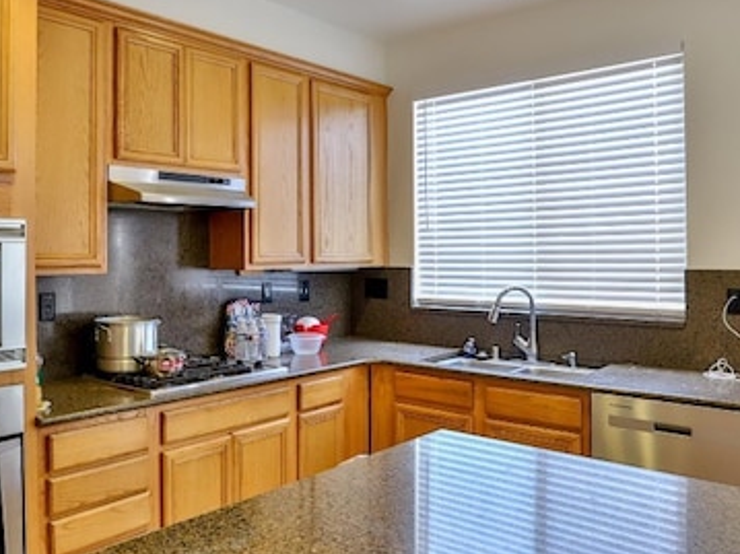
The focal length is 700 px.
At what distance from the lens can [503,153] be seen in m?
3.91

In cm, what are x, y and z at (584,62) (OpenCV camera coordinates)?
(105, -107, 362)

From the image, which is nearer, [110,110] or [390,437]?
[110,110]

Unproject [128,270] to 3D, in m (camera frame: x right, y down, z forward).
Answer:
(-1.11, -0.03, 3.13)

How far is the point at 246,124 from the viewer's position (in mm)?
3336

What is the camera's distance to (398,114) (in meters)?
4.28

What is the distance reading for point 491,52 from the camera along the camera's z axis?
3923 millimetres

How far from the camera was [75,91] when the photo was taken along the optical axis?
2566 mm

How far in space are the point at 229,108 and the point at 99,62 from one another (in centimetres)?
72

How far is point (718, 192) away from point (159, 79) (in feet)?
8.22

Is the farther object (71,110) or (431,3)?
(431,3)

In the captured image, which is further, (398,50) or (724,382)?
(398,50)

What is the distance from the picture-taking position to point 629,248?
355cm

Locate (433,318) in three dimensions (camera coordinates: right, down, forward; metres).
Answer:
(0.36, 0.24, 4.16)

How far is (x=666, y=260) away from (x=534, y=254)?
63 centimetres

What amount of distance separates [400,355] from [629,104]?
1.66m

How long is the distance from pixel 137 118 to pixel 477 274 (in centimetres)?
208

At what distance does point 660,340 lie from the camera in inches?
136

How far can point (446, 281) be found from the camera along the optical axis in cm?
415

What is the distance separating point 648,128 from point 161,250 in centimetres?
238

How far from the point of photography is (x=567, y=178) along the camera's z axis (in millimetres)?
3702

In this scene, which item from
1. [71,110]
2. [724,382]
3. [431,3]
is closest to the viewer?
[71,110]

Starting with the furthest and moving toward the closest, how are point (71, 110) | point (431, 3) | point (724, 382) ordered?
point (431, 3), point (724, 382), point (71, 110)
